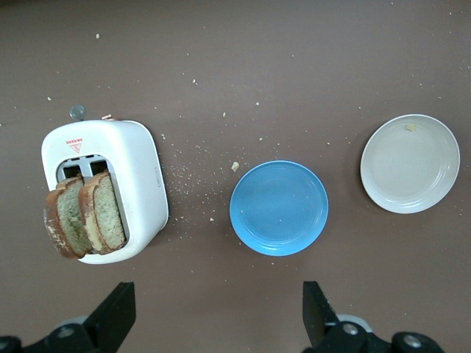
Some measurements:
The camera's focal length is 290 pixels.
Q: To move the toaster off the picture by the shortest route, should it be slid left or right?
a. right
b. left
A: b
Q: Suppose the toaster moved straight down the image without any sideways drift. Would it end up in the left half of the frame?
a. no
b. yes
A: b
